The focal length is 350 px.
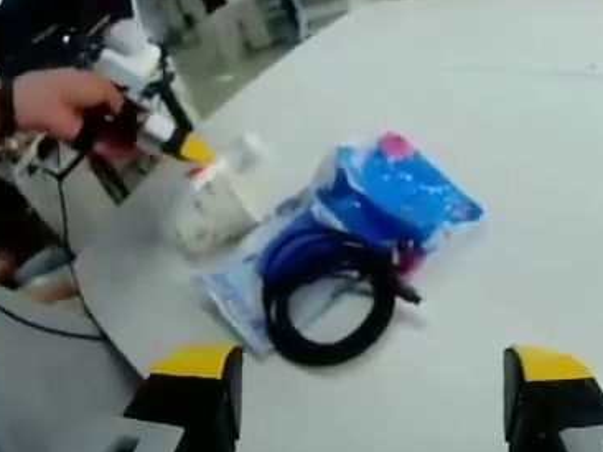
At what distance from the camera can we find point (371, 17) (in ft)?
2.806

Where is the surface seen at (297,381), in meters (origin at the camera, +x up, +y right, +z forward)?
(-0.117, -0.007, 0.244)

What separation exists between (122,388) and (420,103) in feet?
1.675

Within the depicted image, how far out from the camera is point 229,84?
3211 millimetres

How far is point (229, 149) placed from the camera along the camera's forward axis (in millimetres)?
465

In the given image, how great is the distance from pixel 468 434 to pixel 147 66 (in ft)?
1.423

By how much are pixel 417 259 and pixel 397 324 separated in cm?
5.0

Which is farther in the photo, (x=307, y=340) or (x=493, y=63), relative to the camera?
(x=493, y=63)

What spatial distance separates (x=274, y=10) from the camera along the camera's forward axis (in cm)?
320.2

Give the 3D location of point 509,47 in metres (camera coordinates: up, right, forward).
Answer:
(0.306, 0.352, 0.464)

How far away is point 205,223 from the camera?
0.351 meters

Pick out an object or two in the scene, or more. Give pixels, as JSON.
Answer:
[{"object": "coiled black cable", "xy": [322, 289]}]

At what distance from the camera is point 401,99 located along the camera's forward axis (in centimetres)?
45.8

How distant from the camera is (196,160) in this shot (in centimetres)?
37.4

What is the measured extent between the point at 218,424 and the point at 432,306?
0.202 metres

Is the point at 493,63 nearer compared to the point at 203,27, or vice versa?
the point at 493,63

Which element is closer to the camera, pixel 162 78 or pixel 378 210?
pixel 378 210

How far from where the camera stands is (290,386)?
24.3 centimetres
